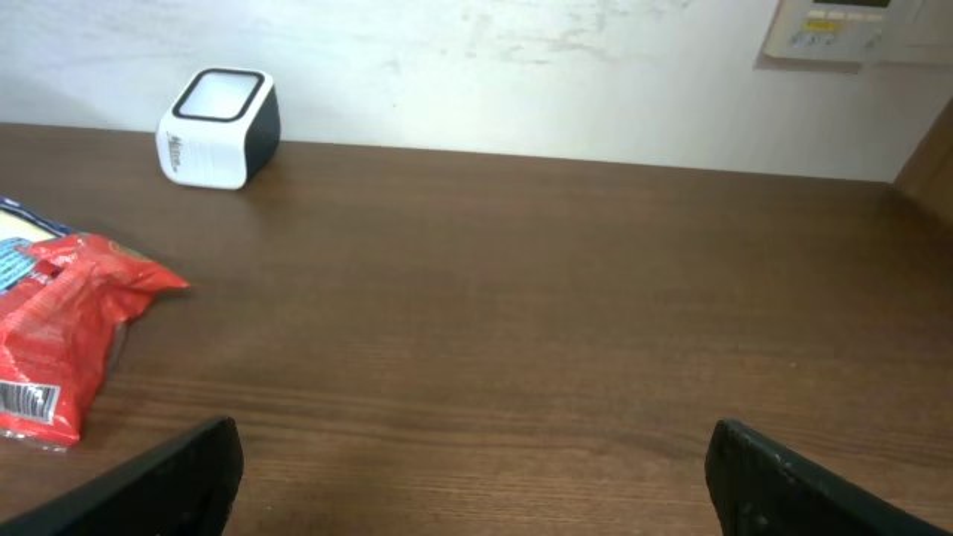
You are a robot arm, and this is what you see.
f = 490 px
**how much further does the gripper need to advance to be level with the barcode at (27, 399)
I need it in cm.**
12.4 cm.

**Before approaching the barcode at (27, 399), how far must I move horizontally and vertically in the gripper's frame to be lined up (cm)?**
Left 23.2 cm, down 9.6 cm.

